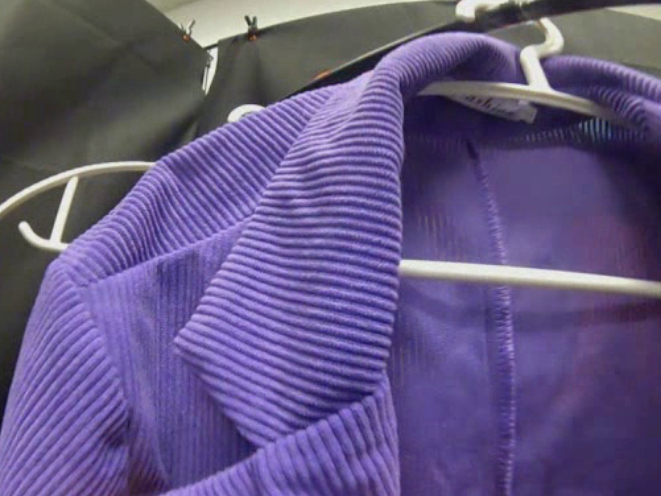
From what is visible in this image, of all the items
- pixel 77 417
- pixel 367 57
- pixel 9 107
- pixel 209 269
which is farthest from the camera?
pixel 9 107

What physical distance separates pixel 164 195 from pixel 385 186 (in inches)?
3.65

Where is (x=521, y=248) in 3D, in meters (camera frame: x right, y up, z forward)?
(0.078, 0.003, 0.160)

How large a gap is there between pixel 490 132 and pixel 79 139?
72.5cm

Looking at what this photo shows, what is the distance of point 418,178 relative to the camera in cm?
17.3

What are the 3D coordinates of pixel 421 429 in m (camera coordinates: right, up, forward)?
(0.036, -0.074, 0.140)

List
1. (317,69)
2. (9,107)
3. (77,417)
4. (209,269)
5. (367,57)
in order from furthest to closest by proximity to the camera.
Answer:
(317,69), (9,107), (367,57), (209,269), (77,417)

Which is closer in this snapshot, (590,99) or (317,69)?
(590,99)

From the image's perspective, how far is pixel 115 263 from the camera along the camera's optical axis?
139 millimetres

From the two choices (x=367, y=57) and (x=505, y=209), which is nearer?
(x=505, y=209)

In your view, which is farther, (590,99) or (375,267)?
(590,99)

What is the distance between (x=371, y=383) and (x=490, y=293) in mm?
74

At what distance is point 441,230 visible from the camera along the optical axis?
167 mm

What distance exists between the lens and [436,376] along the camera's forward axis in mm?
145

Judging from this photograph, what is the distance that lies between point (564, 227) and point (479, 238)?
0.128 ft

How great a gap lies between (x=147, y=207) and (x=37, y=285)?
0.544m

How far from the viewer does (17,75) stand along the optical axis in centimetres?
51.2

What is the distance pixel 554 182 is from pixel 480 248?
0.166ft

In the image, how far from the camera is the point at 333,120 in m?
0.141

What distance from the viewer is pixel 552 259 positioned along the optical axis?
15.7cm

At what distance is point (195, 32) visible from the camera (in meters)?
1.086

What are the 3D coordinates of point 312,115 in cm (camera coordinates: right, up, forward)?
(-0.6, 6.2, 16.5)

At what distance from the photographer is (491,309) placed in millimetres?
153
